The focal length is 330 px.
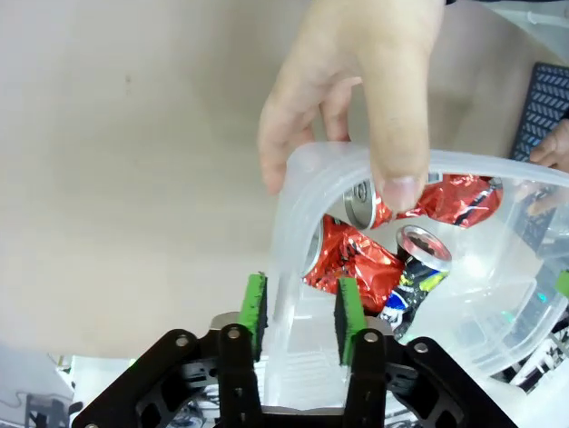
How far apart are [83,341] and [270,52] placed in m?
0.479

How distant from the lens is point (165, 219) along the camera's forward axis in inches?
14.98

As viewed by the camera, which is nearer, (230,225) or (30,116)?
(30,116)

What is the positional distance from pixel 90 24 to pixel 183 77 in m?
0.118

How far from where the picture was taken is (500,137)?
418 mm

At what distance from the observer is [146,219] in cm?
37.0

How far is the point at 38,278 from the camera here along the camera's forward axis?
0.343 m

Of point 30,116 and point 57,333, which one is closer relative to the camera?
point 30,116

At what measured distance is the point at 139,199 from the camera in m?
0.357

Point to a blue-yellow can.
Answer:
(414, 268)

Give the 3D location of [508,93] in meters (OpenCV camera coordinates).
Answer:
(0.328, -0.177, 0.380)

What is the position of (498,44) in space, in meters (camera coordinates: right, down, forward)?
(0.293, -0.230, 0.339)

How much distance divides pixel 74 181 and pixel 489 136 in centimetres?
55.1

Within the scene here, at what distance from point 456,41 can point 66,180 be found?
48.3cm

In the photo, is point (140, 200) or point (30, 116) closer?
point (30, 116)

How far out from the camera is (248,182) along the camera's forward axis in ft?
1.320

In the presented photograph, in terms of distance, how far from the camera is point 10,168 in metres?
0.276

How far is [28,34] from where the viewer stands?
0.733 ft
